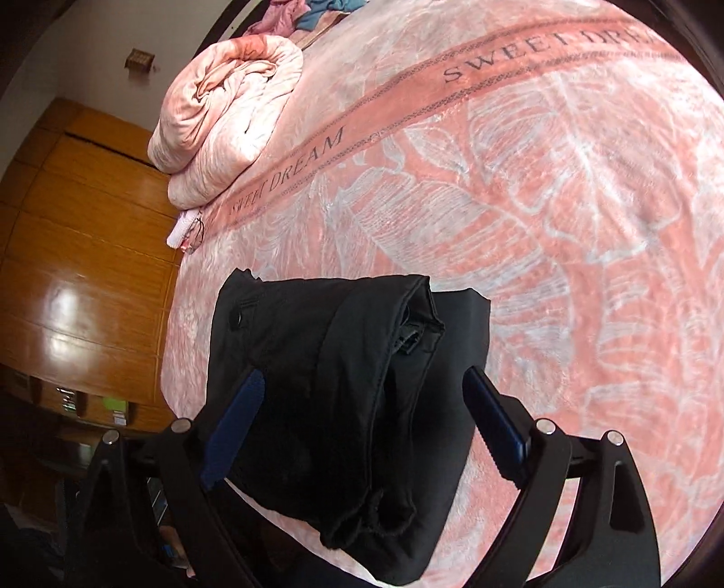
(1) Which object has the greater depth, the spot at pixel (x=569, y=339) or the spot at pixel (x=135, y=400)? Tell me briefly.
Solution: Looks like the spot at pixel (x=135, y=400).
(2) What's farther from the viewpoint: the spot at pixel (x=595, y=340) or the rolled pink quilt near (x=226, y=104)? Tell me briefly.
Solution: The rolled pink quilt near (x=226, y=104), by depth.
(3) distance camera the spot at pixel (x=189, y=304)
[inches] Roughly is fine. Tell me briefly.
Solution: Around 28 in.
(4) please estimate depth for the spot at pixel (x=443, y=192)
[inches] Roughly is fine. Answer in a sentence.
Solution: The depth is 9 in.
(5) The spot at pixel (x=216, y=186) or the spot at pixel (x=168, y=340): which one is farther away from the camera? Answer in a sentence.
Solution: The more distant is the spot at pixel (x=168, y=340).
